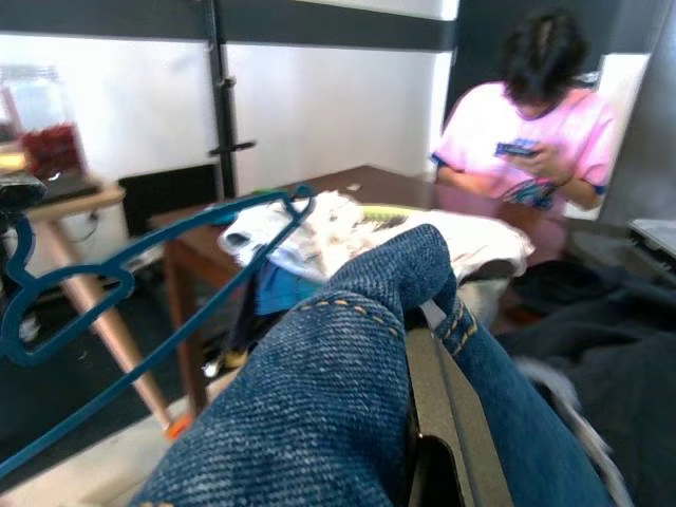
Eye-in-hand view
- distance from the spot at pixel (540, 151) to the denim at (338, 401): 112 centimeters.
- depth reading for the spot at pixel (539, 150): 104 centimeters.
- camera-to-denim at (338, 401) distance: 7 centimeters.
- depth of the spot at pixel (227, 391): 7 centimeters.
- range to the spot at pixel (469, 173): 119 centimeters.
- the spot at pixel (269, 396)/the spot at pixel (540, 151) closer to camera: The spot at pixel (269, 396).
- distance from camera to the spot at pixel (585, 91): 105 centimeters.
